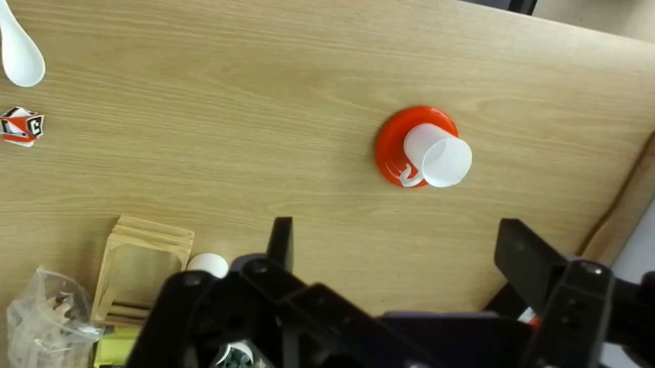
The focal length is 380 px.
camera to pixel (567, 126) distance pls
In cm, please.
63.8 centimeters.
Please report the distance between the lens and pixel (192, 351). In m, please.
0.084 meters.
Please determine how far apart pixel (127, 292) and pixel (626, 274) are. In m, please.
0.972 meters.
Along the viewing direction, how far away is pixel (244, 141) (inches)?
21.9 inches.
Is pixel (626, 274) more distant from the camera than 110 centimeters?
No.
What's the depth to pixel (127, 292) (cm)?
63.1 centimeters.
